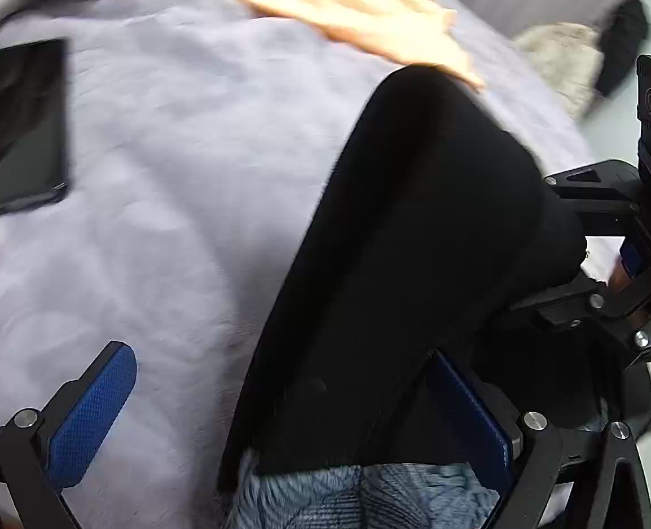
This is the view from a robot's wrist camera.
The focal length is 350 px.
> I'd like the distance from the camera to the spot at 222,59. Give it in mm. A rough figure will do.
195
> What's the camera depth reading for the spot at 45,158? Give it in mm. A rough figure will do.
117
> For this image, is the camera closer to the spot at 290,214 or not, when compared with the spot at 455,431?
Nope.
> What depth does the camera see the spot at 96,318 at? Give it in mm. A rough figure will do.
99
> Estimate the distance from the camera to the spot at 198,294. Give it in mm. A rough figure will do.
125
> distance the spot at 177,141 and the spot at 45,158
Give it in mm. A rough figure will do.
68
